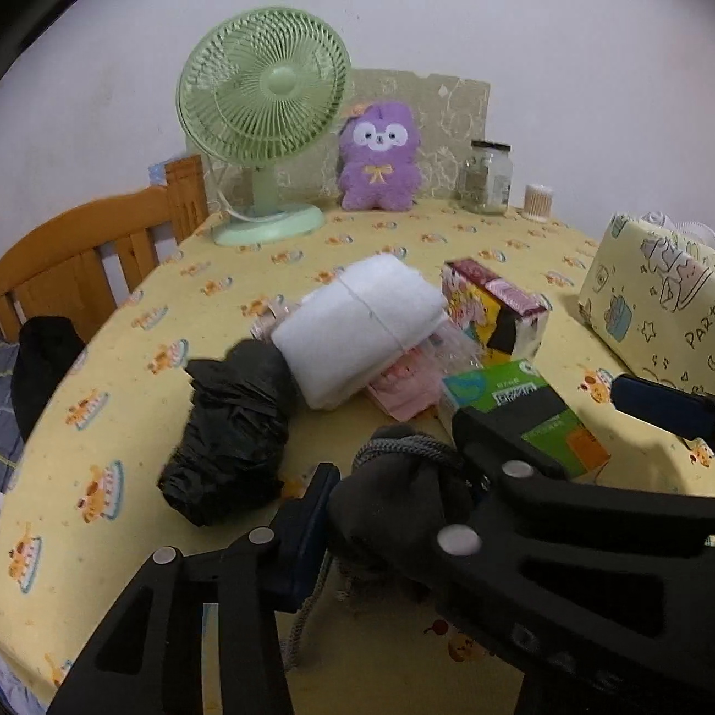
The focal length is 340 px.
The picture puts the green desk fan at a depth of 26.6 cm.
Seen from the camera, the white rolled towel lies at a depth of 16.9 cm.
The cotton-swab tub lies at roughly 53.5 cm from the camera.
The white rolled towel is roughly 8.7 cm across.
Between the purple plush toy and the pink packet, the one closer to the camera is the pink packet.
